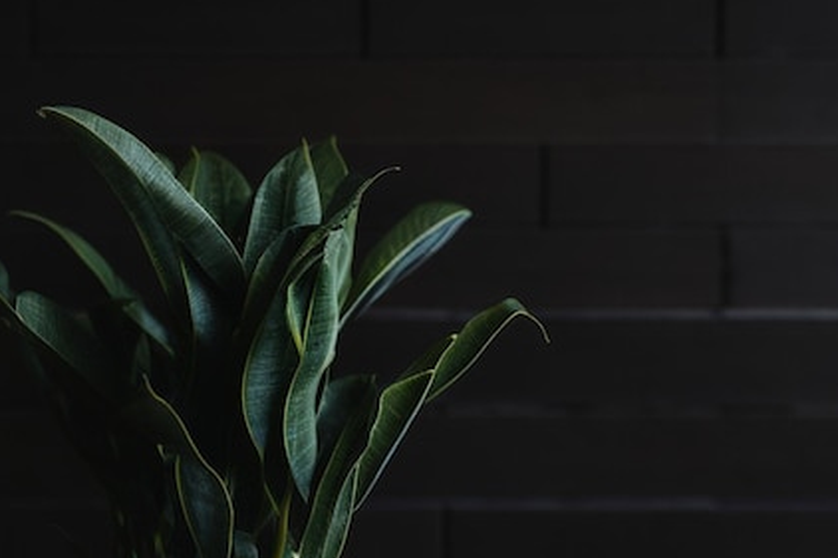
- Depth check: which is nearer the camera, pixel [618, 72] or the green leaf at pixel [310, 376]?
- the green leaf at pixel [310, 376]
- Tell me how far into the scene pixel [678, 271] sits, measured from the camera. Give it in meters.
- approx. 1.267 meters
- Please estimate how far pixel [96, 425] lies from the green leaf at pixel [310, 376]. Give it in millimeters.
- approx. 132 millimeters
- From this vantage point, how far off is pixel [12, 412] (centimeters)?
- approx. 125.6 centimeters
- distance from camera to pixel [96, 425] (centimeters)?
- approx. 102.6 centimeters
